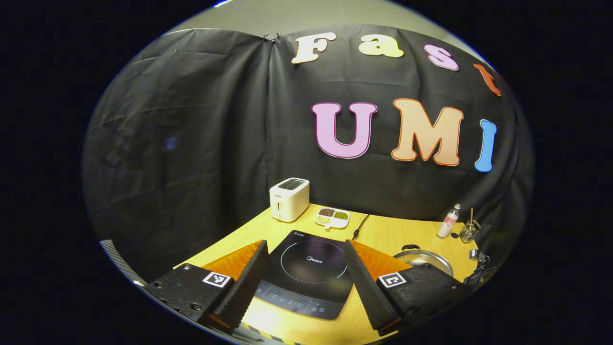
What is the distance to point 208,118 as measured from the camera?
529 mm

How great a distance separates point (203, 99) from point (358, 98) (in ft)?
2.246

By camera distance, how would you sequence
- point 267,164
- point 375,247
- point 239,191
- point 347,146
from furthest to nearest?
point 267,164
point 239,191
point 347,146
point 375,247

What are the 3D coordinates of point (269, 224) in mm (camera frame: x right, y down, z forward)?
(-159, 235, 606)

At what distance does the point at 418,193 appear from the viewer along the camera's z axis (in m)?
0.559

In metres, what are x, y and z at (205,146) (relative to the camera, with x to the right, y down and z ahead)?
(-0.443, -0.144, 0.552)

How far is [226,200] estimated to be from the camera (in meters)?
0.686

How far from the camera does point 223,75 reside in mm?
512

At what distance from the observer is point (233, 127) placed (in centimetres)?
65.9

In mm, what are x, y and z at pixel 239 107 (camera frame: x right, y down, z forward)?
(-346, -398, 651)

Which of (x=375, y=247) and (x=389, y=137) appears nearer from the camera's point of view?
(x=375, y=247)

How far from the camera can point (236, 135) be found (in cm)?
68.0

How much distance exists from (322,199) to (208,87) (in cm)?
85.7

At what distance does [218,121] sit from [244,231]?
55.7 centimetres

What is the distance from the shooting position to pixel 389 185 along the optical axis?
24.15 inches

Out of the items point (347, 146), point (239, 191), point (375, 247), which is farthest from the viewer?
point (239, 191)

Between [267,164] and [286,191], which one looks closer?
[286,191]

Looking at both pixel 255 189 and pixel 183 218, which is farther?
pixel 255 189

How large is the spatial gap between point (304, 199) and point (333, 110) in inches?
19.08

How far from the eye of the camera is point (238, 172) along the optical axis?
73.0 cm

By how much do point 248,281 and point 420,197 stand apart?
0.741 metres

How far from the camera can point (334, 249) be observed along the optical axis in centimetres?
41.9

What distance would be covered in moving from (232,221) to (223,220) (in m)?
0.061
